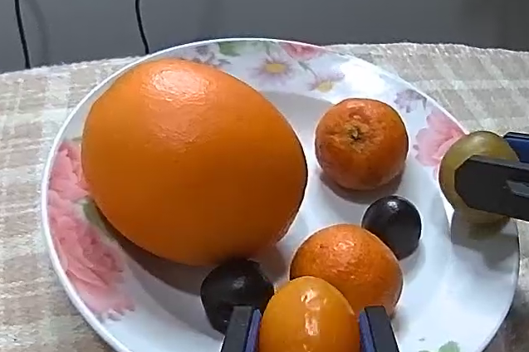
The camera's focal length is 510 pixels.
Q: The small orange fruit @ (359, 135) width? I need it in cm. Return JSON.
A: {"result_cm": 3.8}
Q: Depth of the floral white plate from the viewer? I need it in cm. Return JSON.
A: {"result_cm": 14.9}
